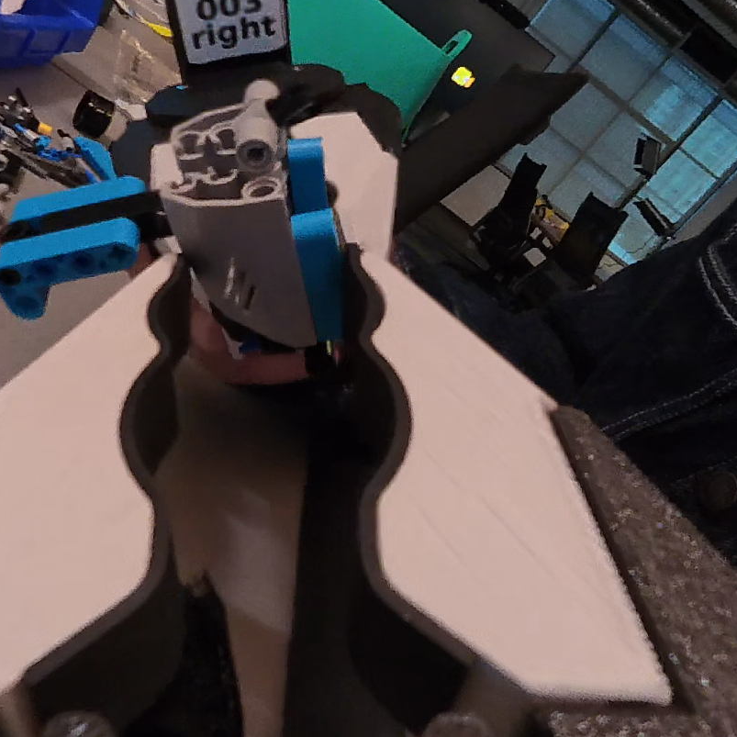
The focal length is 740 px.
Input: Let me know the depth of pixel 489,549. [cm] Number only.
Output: 7.9
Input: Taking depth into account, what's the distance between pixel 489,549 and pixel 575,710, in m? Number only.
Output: 0.017
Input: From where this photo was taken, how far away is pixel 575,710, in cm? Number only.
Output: 6.6
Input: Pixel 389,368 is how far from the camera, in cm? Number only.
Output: 10.4
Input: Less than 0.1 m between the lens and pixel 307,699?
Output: No.
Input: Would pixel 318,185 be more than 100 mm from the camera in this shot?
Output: Yes.
